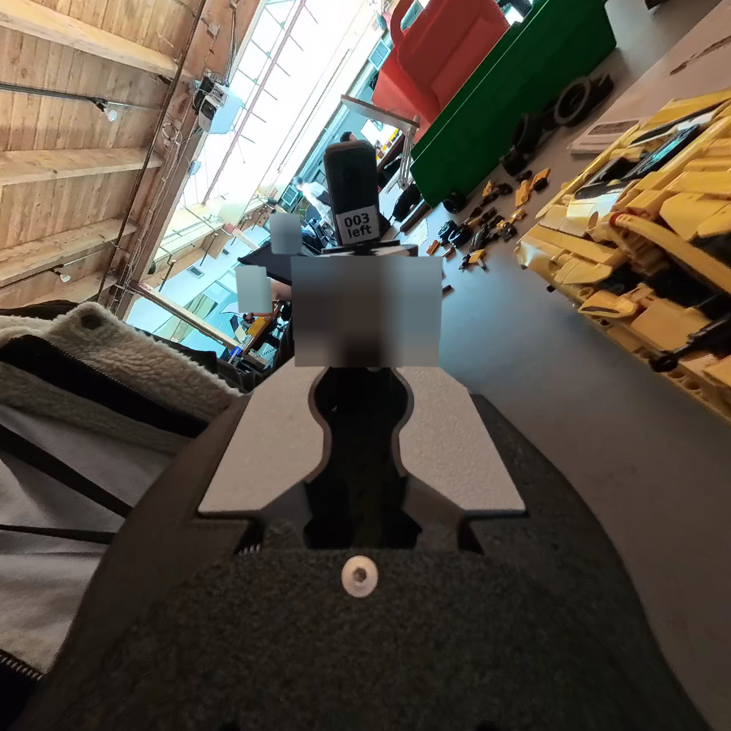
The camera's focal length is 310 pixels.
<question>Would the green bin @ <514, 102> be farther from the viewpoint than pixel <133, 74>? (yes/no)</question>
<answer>No</answer>
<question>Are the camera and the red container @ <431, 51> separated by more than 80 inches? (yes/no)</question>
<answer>No</answer>
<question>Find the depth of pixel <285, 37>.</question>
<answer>The camera is 457 centimetres from pixel <285, 37>.</answer>
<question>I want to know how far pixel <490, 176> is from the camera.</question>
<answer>Pixel <490, 176> sits about 48 centimetres away.</answer>
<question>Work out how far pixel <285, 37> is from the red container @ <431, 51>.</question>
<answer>I'd say 568 centimetres.</answer>
